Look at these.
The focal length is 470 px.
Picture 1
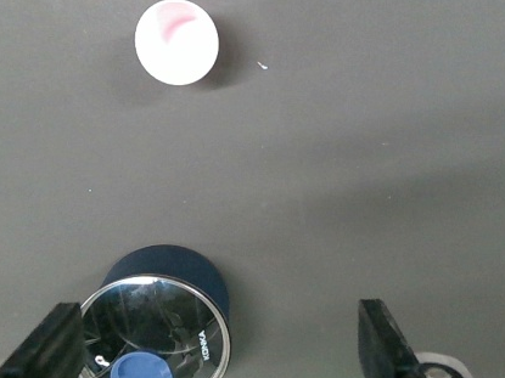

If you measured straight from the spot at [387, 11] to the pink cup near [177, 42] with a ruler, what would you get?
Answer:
approximately 22.6 centimetres
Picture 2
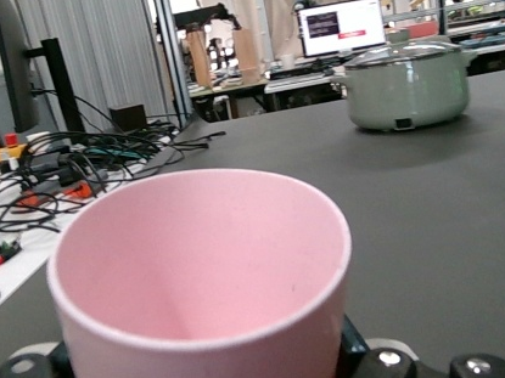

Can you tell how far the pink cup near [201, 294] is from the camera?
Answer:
approximately 14.6 centimetres
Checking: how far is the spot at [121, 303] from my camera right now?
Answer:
approximately 12.6 centimetres
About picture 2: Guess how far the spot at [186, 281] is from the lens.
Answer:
approximately 14.3 centimetres
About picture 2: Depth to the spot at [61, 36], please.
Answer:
approximately 260.6 centimetres
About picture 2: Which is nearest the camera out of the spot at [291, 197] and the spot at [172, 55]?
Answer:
the spot at [291, 197]
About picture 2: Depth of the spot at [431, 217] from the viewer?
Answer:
approximately 50.8 centimetres
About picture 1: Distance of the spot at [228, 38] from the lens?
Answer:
approximately 49.6 centimetres
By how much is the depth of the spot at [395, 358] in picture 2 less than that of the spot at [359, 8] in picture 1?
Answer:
37.0 centimetres
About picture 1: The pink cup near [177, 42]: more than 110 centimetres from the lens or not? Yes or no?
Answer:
no
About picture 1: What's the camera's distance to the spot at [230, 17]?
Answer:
approximately 48.9 centimetres
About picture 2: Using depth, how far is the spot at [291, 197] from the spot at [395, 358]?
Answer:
approximately 4.8 centimetres
